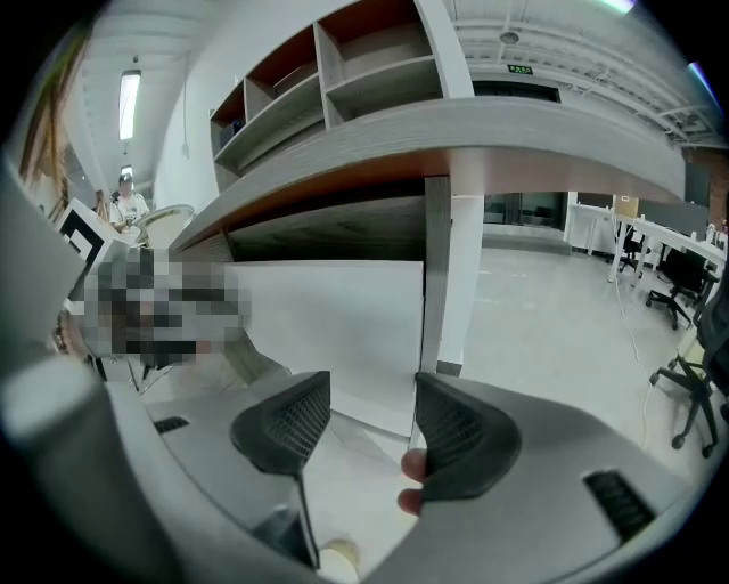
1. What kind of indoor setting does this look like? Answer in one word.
Office
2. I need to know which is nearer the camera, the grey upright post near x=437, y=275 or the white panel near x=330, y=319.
The grey upright post
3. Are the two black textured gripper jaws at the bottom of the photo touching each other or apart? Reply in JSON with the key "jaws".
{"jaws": "apart"}
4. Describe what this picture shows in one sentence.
A fisheye view shows a gripper with two black textured jaws in front of a wooden desk with a white panel beneath it and shelves above, in a room with office chairs and white tables to the right.
